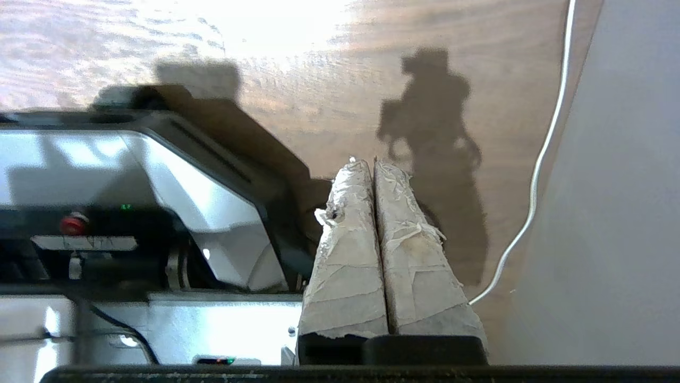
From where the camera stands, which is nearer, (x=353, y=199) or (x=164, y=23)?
(x=353, y=199)

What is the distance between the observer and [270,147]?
2.111 feet

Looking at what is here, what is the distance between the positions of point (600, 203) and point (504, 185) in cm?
17.7

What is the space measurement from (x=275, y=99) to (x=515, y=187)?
1.650 ft

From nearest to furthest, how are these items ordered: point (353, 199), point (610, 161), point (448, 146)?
point (353, 199)
point (610, 161)
point (448, 146)

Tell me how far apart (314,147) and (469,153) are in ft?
0.982

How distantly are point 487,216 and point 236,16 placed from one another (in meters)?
0.616

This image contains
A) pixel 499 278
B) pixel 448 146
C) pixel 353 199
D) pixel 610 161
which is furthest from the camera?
pixel 499 278

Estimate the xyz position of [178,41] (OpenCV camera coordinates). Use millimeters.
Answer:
(-270, -246, 554)

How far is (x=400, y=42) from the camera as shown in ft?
1.832

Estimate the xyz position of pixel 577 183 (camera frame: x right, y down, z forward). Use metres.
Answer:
(0.407, -0.014, 0.586)

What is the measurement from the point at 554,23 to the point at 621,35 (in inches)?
3.77

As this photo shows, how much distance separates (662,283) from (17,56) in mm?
1030

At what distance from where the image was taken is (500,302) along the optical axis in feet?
2.843

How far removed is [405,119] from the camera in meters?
0.621

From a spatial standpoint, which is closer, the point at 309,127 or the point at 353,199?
the point at 353,199

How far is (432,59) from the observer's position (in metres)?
0.571

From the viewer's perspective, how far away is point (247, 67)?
575 mm

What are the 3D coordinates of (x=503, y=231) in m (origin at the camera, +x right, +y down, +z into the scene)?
(0.356, 0.087, 0.750)

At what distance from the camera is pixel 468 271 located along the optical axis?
2.648 feet

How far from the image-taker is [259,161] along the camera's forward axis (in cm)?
65.8

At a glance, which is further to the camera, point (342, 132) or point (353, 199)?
point (342, 132)

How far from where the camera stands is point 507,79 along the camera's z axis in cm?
58.9
